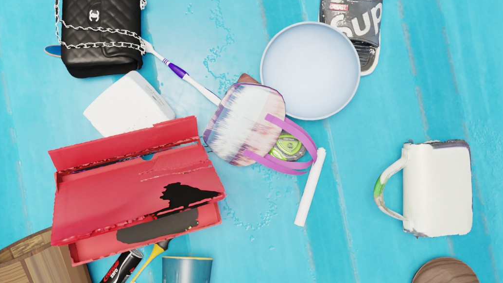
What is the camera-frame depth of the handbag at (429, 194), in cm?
70.6
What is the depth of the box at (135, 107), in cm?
70.1
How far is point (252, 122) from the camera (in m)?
0.642
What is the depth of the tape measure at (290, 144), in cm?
72.5
